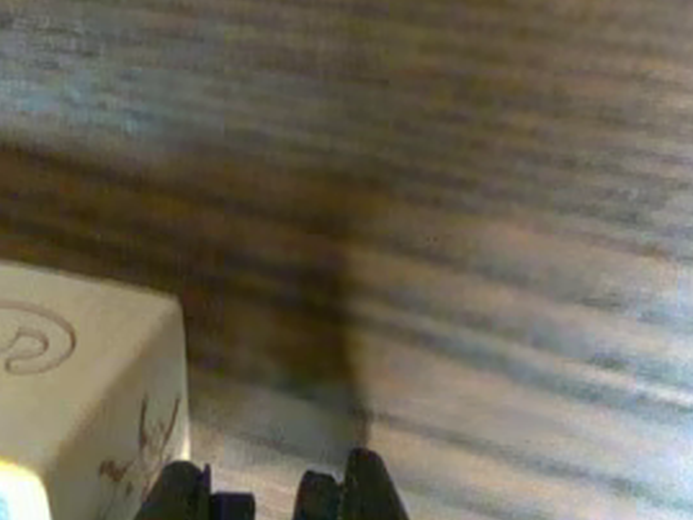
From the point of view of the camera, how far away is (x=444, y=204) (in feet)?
0.279

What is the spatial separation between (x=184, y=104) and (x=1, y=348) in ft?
0.111

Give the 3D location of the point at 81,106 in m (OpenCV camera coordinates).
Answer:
(-0.030, -0.017, 0.089)

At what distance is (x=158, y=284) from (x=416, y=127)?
37 millimetres

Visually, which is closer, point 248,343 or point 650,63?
point 650,63

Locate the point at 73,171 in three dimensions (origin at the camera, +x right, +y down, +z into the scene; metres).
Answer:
(-0.032, -0.010, 0.094)

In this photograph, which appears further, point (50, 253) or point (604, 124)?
point (50, 253)

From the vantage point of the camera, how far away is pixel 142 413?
0.306ft

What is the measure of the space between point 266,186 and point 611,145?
0.034 meters

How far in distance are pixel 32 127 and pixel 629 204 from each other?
64 mm

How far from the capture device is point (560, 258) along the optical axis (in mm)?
85

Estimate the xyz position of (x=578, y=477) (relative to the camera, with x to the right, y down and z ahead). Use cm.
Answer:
(2.4, 2.3, 9.7)

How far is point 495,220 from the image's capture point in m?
0.085

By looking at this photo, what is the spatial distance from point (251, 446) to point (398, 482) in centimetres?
1.9

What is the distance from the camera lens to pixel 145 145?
0.090m

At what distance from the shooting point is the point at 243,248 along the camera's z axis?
0.093 metres

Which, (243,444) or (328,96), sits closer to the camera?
(328,96)

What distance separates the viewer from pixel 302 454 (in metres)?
0.105

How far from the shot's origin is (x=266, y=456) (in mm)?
107

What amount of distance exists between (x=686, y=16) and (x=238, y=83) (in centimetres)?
4.0

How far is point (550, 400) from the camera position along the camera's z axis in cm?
9.3
